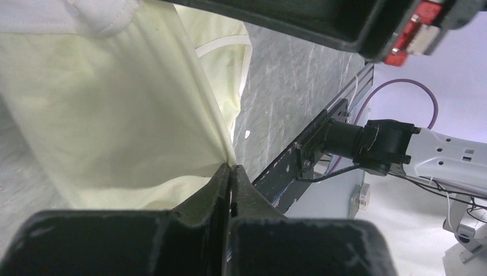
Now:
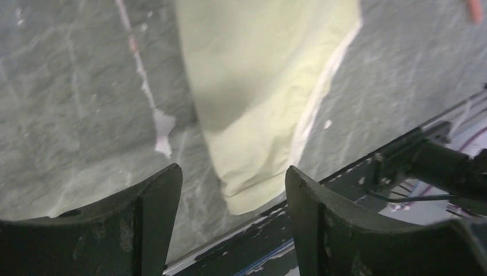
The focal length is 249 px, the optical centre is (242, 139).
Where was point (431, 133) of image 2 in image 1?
[334, 112]
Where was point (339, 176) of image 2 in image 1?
[268, 172]
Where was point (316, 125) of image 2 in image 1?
[237, 138]
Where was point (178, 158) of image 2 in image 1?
hidden
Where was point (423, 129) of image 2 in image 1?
[327, 110]
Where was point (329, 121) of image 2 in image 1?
[247, 131]
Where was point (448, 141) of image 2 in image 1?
[348, 114]
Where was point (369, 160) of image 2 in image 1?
[290, 150]
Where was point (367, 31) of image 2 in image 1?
[262, 46]
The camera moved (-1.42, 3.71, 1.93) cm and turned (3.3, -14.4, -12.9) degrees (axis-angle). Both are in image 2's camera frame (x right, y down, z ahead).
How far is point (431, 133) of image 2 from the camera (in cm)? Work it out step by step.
Same point in image 1: (334, 112)
Lens distortion: small
Without the rotation = (334, 112) rotated by (-3.3, 14.4, 12.9) degrees = (416, 155)
Parallax in y = 155 − 133 = 22 px
Pixels from centre = 155 − 139 = 16 px
Depth = (focal length × move down − pixels from centre × move ahead) / parallax = (249 × 3.71 − 16 × 1.93) / 22 = (923.79 − 30.88) / 22 = 892.91 / 22 = 40.6 cm
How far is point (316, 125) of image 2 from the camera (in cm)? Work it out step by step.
Same point in image 1: (237, 138)
Lens distortion: small
Without the rotation = (237, 138) rotated by (-3.3, 14.4, 12.9) degrees = (299, 159)
Parallax in y = 159 − 125 = 34 px
Pixels from centre = 159 − 139 = 20 px
Depth = (focal length × move down − pixels from centre × move ahead) / parallax = (249 × 3.71 − 20 × 1.93) / 34 = (923.79 − 38.6) / 34 = 885.19 / 34 = 26.0 cm
